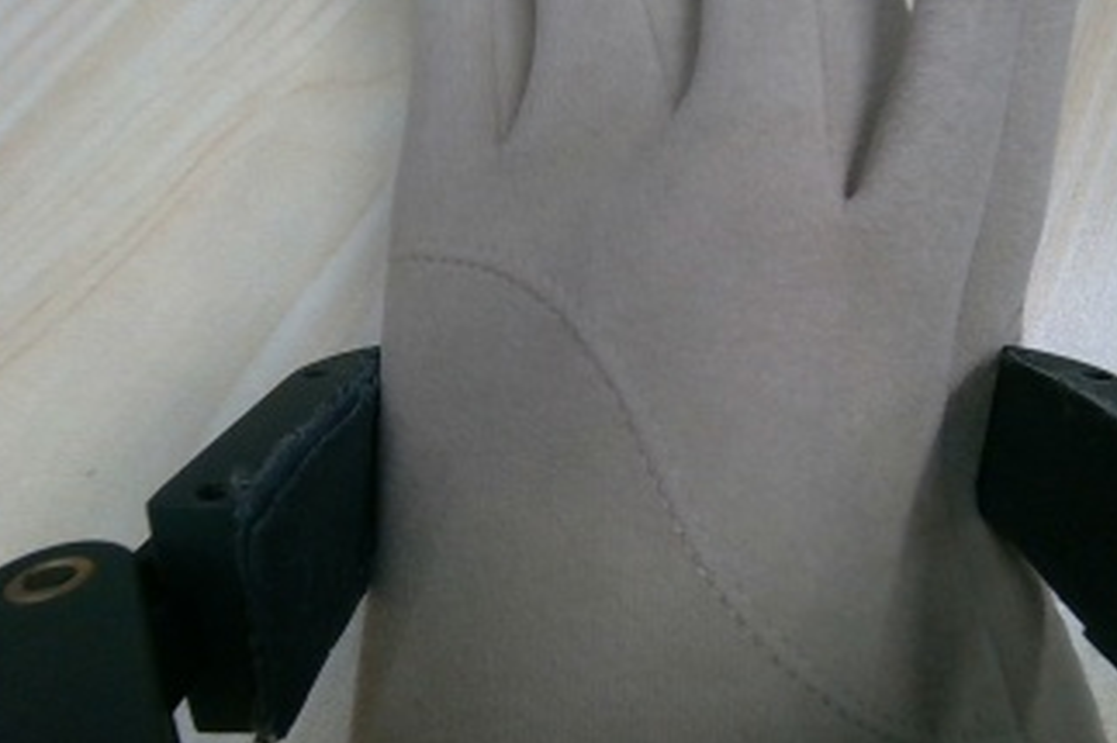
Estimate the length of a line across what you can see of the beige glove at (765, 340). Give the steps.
Physical size ≈ 8.0 cm
Edges: (385, 340), (1008, 340)
Size in the image = 1008 - 385 = 623 px
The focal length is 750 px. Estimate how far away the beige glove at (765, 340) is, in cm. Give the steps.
Distance = focal length · physical size / size in the image = 750 · 8.0 / 623 = 9.6 cm
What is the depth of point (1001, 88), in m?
0.10
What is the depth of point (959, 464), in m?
0.09
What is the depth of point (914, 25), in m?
0.10
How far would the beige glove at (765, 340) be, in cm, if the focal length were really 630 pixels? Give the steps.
Distance = focal length · physical size / size in the image = 630 · 8.0 / 623 = 8.1 cm
